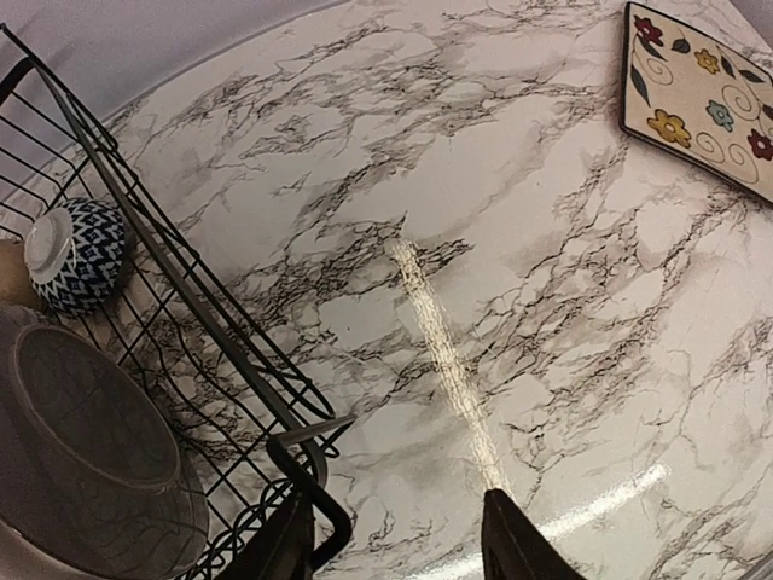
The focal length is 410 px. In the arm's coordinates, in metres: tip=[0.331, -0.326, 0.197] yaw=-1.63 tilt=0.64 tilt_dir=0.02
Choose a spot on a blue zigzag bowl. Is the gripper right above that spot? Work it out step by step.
Blue zigzag bowl: pixel (76, 247)
Spot straight below the gripper: (415, 429)
Gap right in the image: about -0.268 m
Gap up in the image: about 0.131 m
Image right, in the arm's axes = (cos(yaw), sin(yaw)) = (cos(-1.63), sin(-1.63)) = (-0.059, -0.998)
Image up, in the arm's axes = (-sin(yaw), cos(yaw)) = (0.998, -0.059)
Move = gap right * image right + gap up * image up = -0.268 * (-0.059, -0.998) + 0.131 * (0.998, -0.059) = (0.147, 0.260) m
Goal = tip + move = (0.331, -0.326) + (0.147, 0.260) = (0.478, -0.066) m
Distance to move = sqrt(0.147^2 + 0.260^2) = 0.299 m
Lined up (within 0.02 m)? 0.299 >= 0.02, so no
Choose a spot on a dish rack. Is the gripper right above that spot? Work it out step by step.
Dish rack: pixel (232, 395)
Spot straight below the gripper: (415, 429)
Gap right in the image: about -0.141 m
Gap up in the image: about 0.022 m
Image right, in the arm's axes = (cos(yaw), sin(yaw)) = (cos(-1.63), sin(-1.63)) = (-0.059, -0.998)
Image up, in the arm's axes = (-sin(yaw), cos(yaw)) = (0.998, -0.059)
Move = gap right * image right + gap up * image up = -0.141 * (-0.059, -0.998) + 0.022 * (0.998, -0.059) = (0.030, 0.139) m
Goal = tip + move = (0.331, -0.326) + (0.030, 0.139) = (0.361, -0.187) m
Distance to move = sqrt(0.030^2 + 0.139^2) = 0.142 m
Lined up (within 0.02 m)? 0.142 >= 0.02, so no
